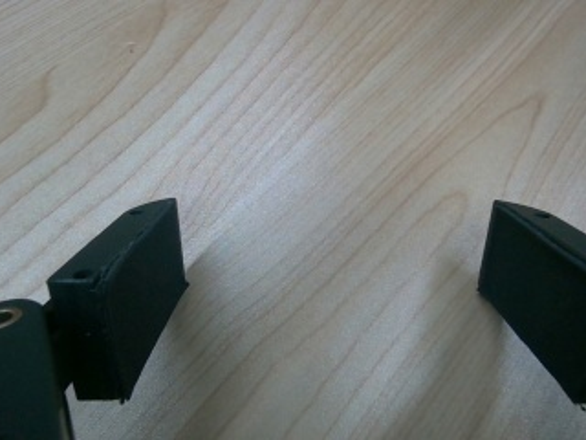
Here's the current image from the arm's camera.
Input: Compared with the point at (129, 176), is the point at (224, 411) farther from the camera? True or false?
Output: false
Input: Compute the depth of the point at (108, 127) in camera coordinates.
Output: 12.7 cm
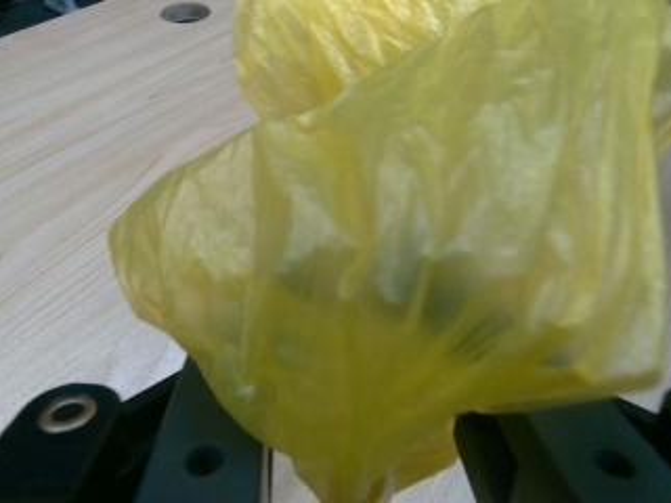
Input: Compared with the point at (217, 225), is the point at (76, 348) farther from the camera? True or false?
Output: true
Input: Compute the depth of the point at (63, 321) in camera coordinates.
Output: 21.6 cm
